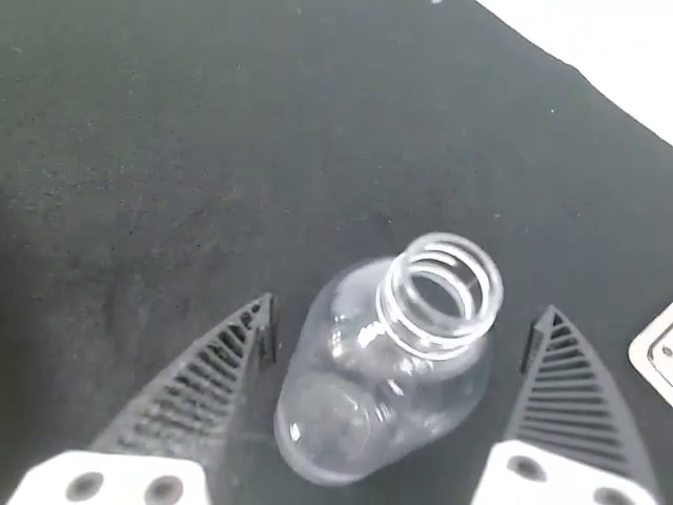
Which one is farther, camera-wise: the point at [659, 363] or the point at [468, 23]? the point at [468, 23]
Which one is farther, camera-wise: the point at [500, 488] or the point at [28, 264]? the point at [28, 264]
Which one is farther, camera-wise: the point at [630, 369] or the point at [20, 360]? the point at [630, 369]
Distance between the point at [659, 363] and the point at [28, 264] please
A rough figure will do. about 25 centimetres
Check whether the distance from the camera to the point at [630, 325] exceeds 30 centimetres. no
